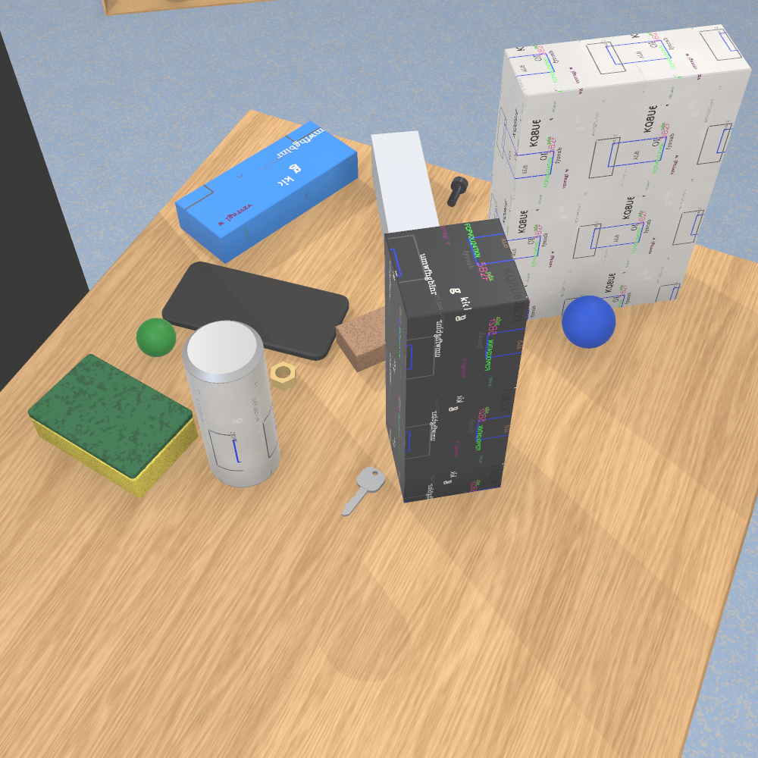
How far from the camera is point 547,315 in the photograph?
33.48 inches

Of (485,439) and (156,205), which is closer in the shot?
(485,439)

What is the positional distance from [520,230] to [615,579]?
264 mm

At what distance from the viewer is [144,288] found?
879 mm

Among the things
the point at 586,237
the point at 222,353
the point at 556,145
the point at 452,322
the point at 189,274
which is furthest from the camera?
the point at 189,274

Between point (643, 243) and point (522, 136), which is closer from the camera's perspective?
point (522, 136)

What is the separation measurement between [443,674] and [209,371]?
0.248m

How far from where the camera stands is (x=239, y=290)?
86.5cm

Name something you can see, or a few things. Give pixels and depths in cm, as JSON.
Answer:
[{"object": "key", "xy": [365, 487], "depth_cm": 74.9}, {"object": "ball", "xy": [588, 321], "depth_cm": 80.0}]

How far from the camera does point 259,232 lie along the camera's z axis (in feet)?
2.964

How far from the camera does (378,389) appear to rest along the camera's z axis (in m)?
0.808

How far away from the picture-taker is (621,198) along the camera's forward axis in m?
0.758

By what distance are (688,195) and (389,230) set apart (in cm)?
24.0

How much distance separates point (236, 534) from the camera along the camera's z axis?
0.729m

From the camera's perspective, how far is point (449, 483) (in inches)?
28.88

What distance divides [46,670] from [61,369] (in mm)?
256

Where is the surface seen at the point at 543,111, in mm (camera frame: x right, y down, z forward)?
(110, -179, 680)

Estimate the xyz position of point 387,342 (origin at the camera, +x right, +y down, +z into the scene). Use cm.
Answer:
(0.6, -2.5, 69.4)
